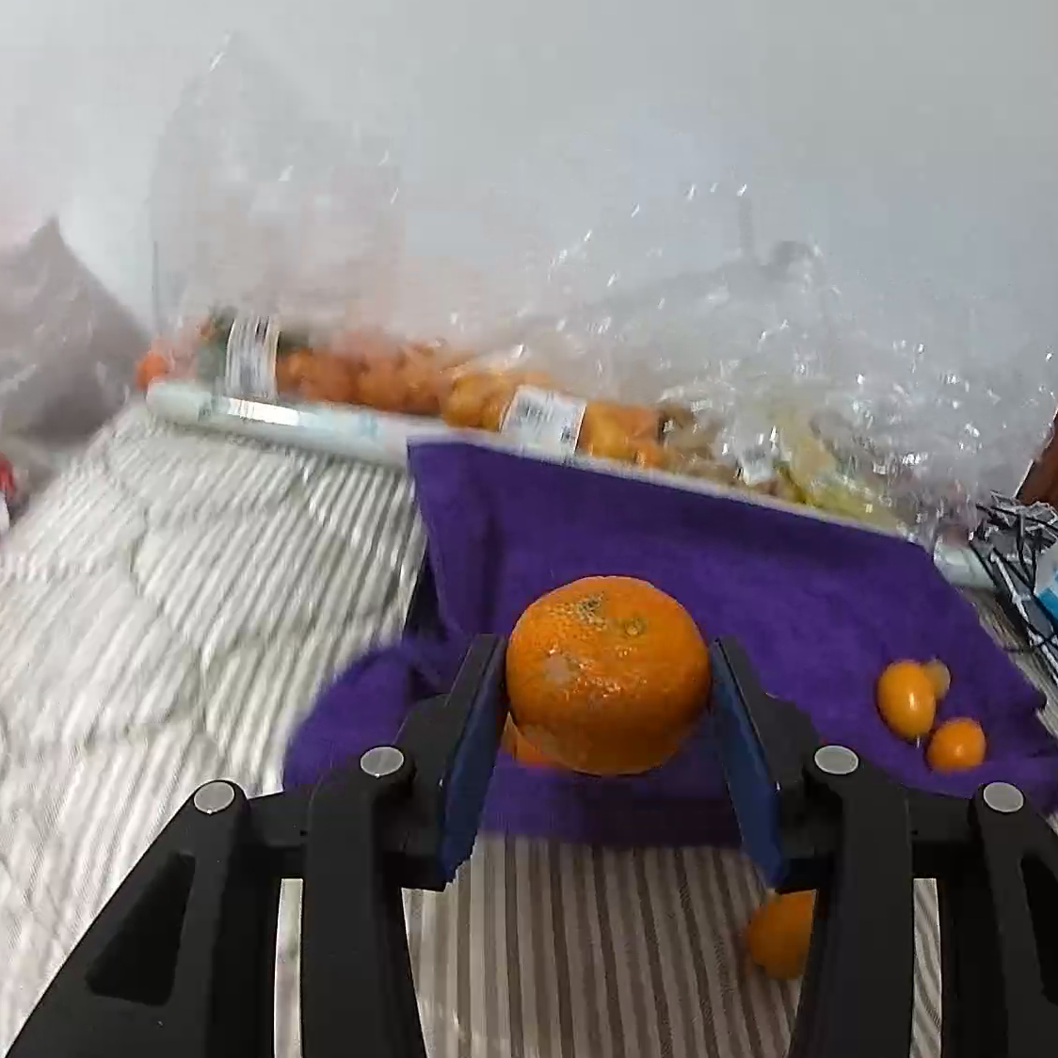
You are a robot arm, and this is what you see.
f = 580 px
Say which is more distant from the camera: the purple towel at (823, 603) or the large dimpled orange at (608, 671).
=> The purple towel, by depth.
